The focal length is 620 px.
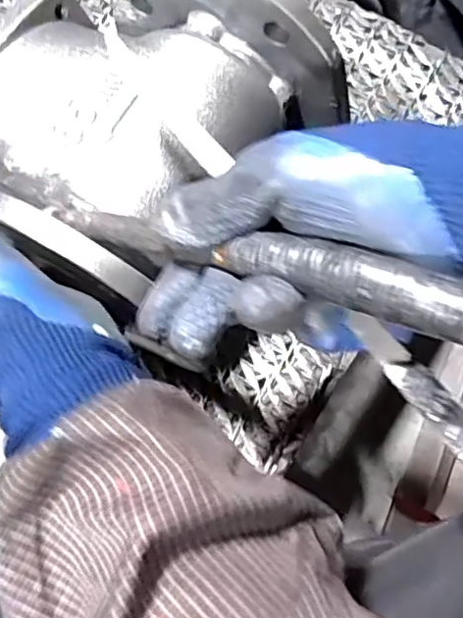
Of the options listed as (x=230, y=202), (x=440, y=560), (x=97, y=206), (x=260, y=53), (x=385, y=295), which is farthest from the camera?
(x=260, y=53)

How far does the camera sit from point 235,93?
360mm

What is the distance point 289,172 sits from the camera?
219 millimetres

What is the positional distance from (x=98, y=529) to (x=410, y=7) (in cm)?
63.1

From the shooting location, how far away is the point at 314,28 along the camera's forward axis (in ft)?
1.134

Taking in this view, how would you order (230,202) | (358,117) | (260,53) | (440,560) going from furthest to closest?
(358,117)
(260,53)
(440,560)
(230,202)

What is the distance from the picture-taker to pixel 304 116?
41.1 cm

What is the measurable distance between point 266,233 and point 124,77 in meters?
0.177

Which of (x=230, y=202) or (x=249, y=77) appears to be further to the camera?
(x=249, y=77)

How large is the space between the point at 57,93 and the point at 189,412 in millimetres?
219

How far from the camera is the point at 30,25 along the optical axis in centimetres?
37.1

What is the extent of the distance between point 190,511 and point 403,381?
3.77 inches

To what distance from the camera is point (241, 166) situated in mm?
230

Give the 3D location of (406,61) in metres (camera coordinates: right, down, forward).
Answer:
(0.150, -0.212, 0.530)

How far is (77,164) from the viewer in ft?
1.120

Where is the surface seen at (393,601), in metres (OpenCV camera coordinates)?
(0.070, 0.126, 0.281)

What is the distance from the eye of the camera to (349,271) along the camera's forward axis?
212 millimetres

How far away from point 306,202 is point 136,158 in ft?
0.497

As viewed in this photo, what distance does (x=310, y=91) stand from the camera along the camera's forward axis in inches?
15.39

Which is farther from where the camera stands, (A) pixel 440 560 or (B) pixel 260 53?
(B) pixel 260 53

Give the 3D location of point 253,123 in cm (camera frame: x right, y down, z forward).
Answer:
(1.3, -11.0, 36.4)

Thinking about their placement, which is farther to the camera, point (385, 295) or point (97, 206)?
point (97, 206)

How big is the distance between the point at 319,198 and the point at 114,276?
0.393 feet
